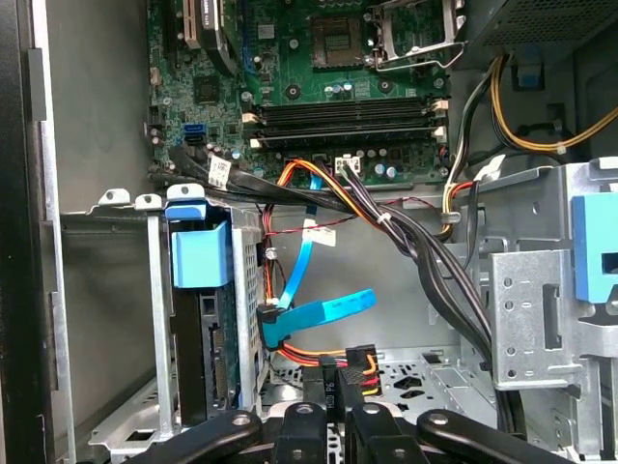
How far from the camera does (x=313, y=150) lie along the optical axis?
307 millimetres

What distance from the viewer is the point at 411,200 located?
1.034ft

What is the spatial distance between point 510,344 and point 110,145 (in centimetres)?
26.4

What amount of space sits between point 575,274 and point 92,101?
28.0 cm

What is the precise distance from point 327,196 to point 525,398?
0.163 m

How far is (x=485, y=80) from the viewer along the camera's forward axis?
29.5 cm

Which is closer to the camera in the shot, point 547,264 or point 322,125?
point 547,264

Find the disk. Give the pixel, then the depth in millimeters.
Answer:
[198,362], 182 millimeters

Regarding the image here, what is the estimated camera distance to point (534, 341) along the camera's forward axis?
16.6 cm

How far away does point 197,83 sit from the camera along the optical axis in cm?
31.6

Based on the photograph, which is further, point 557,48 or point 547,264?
point 557,48

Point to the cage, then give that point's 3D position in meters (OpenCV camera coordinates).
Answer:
(158, 319), at (-0.070, 0.039, 0.181)

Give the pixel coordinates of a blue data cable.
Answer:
(319, 315)

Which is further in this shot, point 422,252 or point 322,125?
point 322,125

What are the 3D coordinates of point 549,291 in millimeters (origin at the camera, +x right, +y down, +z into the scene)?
(107, 24, 166)

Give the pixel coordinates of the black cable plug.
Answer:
(351, 372)

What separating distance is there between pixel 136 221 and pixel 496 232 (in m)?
0.247

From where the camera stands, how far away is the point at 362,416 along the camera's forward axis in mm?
112

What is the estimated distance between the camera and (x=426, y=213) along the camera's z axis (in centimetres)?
31.7

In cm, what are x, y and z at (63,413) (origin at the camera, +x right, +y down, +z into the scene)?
(-10.9, 7.9, 17.0)

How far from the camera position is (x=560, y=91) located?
1.027 ft
